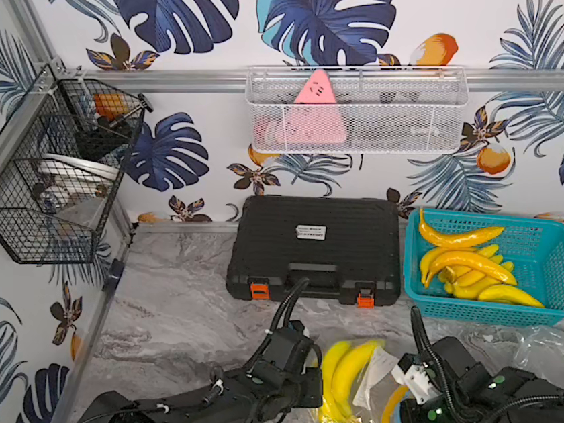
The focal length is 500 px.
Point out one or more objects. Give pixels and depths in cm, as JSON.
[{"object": "black plastic tool case", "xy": [310, 250], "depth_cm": 110.3}]
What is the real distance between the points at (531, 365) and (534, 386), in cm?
31.7
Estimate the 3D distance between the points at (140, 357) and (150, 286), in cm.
19.0
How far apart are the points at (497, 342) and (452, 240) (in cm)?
24.8
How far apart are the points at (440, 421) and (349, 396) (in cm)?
19.7
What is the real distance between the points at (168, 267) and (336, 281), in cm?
40.9
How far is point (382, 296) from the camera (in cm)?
105.1
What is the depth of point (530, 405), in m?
0.593
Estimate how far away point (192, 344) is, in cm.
103.2
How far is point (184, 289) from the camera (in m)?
1.125
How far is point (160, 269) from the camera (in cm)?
116.5
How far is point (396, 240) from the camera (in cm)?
114.8
